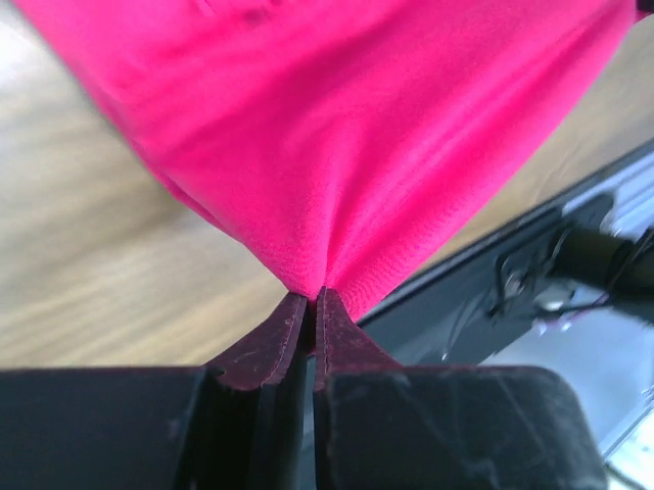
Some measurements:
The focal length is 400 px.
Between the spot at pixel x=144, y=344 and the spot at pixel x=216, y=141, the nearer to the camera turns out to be the spot at pixel x=216, y=141.
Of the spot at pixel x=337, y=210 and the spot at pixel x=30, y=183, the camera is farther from the spot at pixel x=30, y=183.
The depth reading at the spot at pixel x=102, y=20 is 17 cm.
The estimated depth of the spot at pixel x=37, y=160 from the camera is 18 cm.
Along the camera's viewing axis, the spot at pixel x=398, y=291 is 33 cm out.
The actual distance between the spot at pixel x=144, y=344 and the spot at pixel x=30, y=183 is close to 10 cm.
